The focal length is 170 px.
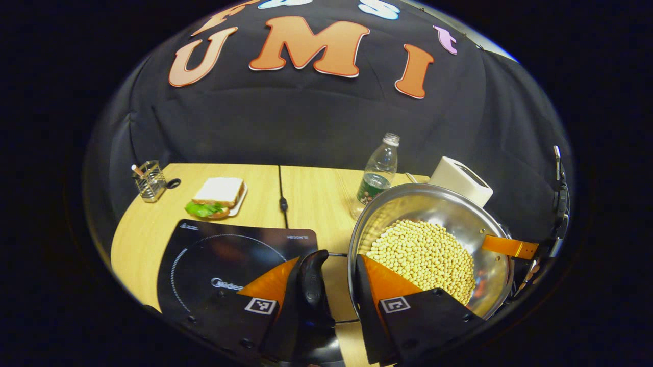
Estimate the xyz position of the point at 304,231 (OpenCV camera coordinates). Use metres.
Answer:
(-0.033, 0.078, 0.241)

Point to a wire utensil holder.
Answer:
(149,181)

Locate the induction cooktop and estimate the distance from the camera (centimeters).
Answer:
[224, 265], 15.6 centimeters

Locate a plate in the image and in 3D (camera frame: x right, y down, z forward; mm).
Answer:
[241,198], at (-187, 30, 321)

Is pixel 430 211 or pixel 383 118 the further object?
pixel 383 118

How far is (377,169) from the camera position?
270mm

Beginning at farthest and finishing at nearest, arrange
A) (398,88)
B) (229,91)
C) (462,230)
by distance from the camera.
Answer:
(398,88) → (229,91) → (462,230)

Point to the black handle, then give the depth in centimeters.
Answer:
[312, 278], 10.0 centimeters

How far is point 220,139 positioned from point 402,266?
0.62 metres

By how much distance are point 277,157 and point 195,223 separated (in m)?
0.40

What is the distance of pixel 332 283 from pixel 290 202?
219mm

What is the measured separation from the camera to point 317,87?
416 millimetres

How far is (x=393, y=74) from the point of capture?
403 millimetres

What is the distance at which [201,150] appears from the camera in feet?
1.52

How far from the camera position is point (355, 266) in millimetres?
110

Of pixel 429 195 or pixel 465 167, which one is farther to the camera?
pixel 465 167

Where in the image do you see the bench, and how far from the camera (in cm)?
[311,188], 41.7 cm

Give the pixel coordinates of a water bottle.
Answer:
[378,176]

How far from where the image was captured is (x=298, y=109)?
0.45 meters

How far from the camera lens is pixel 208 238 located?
0.18 meters

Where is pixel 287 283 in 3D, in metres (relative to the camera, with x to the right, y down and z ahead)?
(-0.026, 0.074, 0.089)

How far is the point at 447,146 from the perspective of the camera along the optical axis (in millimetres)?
632

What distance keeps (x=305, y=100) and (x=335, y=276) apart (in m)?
0.52
